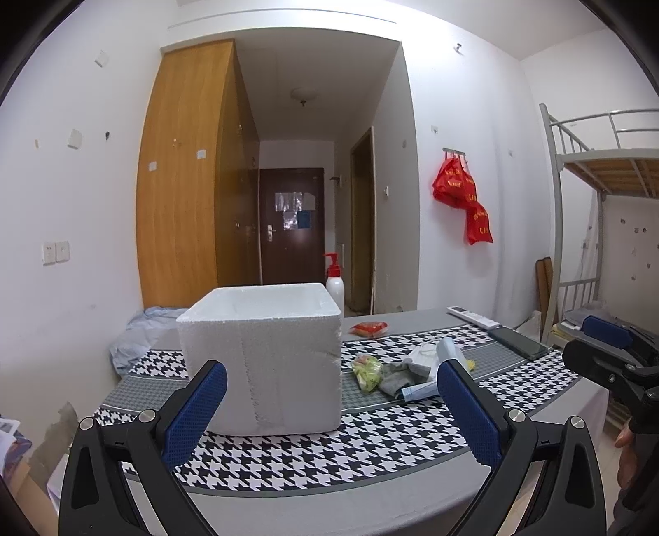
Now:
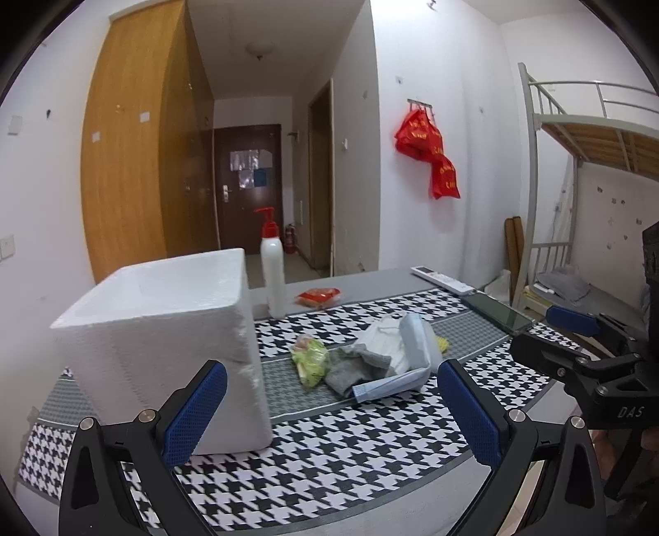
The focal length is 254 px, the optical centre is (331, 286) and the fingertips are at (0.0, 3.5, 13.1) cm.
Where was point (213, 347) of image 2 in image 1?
[321, 343]
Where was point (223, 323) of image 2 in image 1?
[331, 327]
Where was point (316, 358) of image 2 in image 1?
[374, 369]
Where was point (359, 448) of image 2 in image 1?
[405, 432]
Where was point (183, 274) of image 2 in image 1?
[282, 295]
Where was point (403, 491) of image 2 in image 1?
[439, 460]
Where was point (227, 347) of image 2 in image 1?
[330, 343]
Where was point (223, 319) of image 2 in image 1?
[331, 324]
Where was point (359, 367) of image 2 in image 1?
[406, 376]
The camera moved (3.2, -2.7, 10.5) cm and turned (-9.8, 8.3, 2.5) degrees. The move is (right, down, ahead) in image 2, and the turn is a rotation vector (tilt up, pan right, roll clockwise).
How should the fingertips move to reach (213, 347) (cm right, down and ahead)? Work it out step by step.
In image 1: (321, 343)
Lens distortion: too large to triangulate
Estimated depth ~ 15.5 cm
Right of the camera ~ -8.0 cm
Down from the camera ~ 4.1 cm
From the fingertips = (right, down, depth) - fingertips = (-8.0, 4.1, 15.5) - (0.0, 3.5, 13.1) = (-8.0, 0.6, 2.4) cm
Between the fingers? no
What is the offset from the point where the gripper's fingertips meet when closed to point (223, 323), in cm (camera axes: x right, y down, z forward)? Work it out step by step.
In image 1: (331, 327)
Lens distortion: too large to triangulate
Estimated depth ~ 15.2 cm
Right of the camera ~ -7.0 cm
Down from the camera ~ 2.4 cm
From the fingertips = (right, down, depth) - fingertips = (-7.0, 2.4, 15.2) - (0.0, 3.5, 13.1) = (-7.0, -1.1, 2.1) cm
Between the fingers? no
